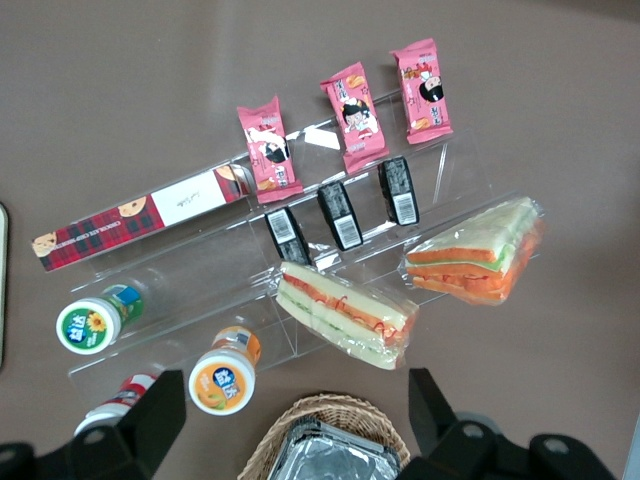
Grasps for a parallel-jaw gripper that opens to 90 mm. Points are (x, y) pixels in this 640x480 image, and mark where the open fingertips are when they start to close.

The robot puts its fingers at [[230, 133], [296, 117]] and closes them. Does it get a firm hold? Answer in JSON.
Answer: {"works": true}

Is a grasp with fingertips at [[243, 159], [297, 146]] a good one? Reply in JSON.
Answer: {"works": false, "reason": "blocked"}

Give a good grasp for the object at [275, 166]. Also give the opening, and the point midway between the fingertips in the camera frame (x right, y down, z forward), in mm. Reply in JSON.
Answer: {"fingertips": [[235, 137], [302, 152]], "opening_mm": 89, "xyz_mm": [-72, -124, 500]}

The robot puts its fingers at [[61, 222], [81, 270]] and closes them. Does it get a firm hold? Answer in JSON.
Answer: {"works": false, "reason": "off_balance"}

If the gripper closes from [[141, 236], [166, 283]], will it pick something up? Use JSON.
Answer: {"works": false, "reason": "finger_hits_object"}

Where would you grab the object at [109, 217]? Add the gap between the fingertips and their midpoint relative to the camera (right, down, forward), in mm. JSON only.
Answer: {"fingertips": [[138, 192], [160, 242]], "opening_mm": 63, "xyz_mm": [-208, -28, 457]}

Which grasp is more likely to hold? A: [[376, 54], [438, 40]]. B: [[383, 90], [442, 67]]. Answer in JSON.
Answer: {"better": "B", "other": "off_balance"}

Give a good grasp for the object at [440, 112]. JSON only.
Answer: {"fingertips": [[383, 100], [448, 88]]}

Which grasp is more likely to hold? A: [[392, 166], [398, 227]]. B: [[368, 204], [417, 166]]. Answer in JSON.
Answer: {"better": "B", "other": "finger_hits_object"}

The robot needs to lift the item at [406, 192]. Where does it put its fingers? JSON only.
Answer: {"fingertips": [[373, 198], [415, 187]]}

